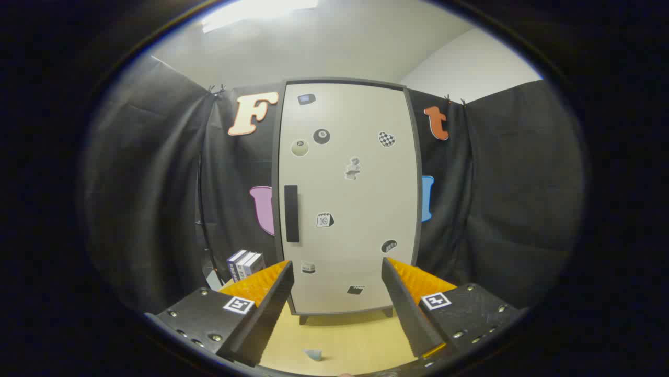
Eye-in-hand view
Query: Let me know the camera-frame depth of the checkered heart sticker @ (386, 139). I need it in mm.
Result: about 425 millimetres
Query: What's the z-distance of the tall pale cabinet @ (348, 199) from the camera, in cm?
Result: about 41.9 centimetres
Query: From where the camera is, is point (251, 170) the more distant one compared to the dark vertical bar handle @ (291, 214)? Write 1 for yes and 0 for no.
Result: 1
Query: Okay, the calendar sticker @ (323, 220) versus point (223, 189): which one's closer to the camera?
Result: the calendar sticker @ (323, 220)
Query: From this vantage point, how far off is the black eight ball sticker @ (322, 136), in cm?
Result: about 40.7 centimetres
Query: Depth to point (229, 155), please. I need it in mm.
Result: about 809 millimetres
